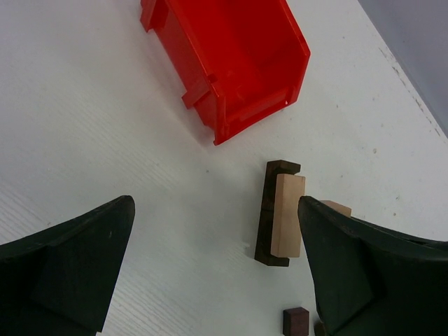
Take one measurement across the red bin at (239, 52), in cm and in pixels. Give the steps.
Actual size ≈ 12.9 cm
Edge pixels: (178, 73), (291, 13)
Apparent size = √((291 - 178)² + (73 - 13)²) = 128 px
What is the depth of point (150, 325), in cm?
26.9
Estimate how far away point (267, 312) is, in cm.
32.8
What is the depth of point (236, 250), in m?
0.315
